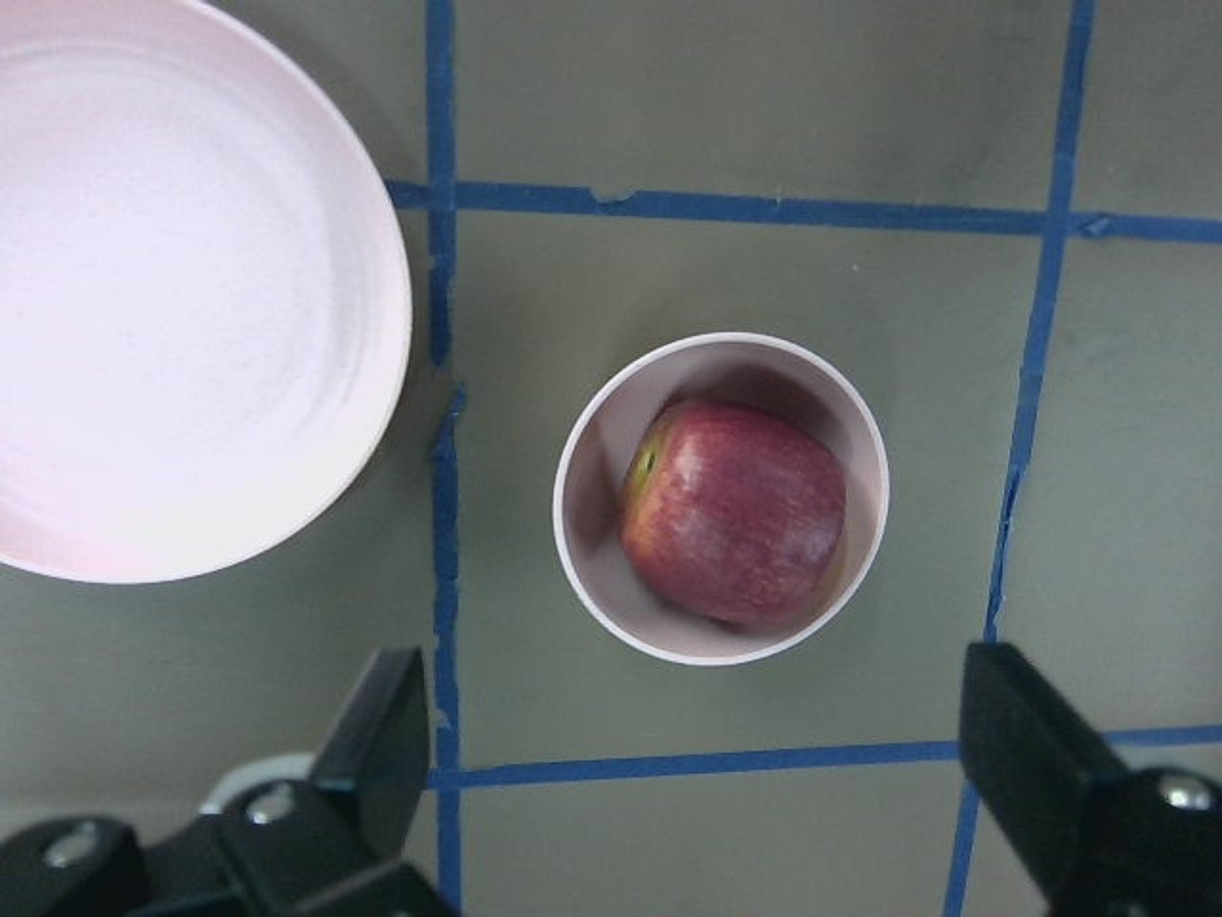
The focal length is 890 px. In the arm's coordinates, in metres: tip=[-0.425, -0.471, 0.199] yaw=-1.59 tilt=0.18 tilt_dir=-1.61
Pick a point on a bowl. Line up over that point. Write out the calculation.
Bowl: at (573, 553)
Spot straight below the gripper: (586, 467)
Error right in the picture ≈ -0.007 m
Error up in the picture ≈ -0.026 m
Picture right, in the arm's axes = (cos(yaw), sin(yaw)) = (cos(-1.59), sin(-1.59)) = (-0.019, -1.000)
Picture up, in the arm's axes = (-sin(yaw), cos(yaw)) = (1.000, -0.019)
Move = error right × picture right + error up × picture up = -0.007 × (-0.019, -1.000) + (-0.026) × (1.000, -0.019) = (-0.026, 0.007) m
New position = tip + move = (-0.425, -0.471) + (-0.026, 0.007) = (-0.451, -0.464) m
Length of the move = √((-0.026)² + 0.007²) = 0.027 m
Already lined up (within 0.02 m)? 0.027 ≥ 0.02, so no
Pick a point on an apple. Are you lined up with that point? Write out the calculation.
Apple: at (734, 512)
Spot straight below the gripper: (586, 467)
Error right in the picture ≈ 0.044 m
Error up in the picture ≈ -0.008 m
Picture right, in the arm's axes = (cos(yaw), sin(yaw)) = (cos(-1.59), sin(-1.59)) = (-0.019, -1.000)
Picture up, in the arm's axes = (-sin(yaw), cos(yaw)) = (1.000, -0.019)
Move = error right × picture right + error up × picture up = 0.044 × (-0.019, -1.000) + (-0.008) × (1.000, -0.019) = (-0.009, -0.044) m
New position = tip + move = (-0.425, -0.471) + (-0.009, -0.044) = (-0.434, -0.515) m
Length of the move = √((-0.009)² + (-0.044)²) = 0.045 m
Lined up (within 0.02 m)? 0.045 ≥ 0.02, so no
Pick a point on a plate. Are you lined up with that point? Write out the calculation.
Plate: at (172, 287)
Spot straight below the gripper: (586, 467)
Error right in the picture ≈ -0.141 m
Error up in the picture ≈ 0.067 m
Picture right, in the arm's axes = (cos(yaw), sin(yaw)) = (cos(-1.59), sin(-1.59)) = (-0.019, -1.000)
Picture up, in the arm's axes = (-sin(yaw), cos(yaw)) = (1.000, -0.019)
Move = error right × picture right + error up × picture up = -0.141 × (-0.019, -1.000) + 0.067 × (1.000, -0.019) = (0.070, 0.140) m
New position = tip + move = (-0.425, -0.471) + (0.070, 0.140) = (-0.355, -0.331) m
Length of the move = √(0.070² + 0.140²) = 0.157 m
Lined up (within 0.02 m)? 0.157 ≥ 0.02, so no
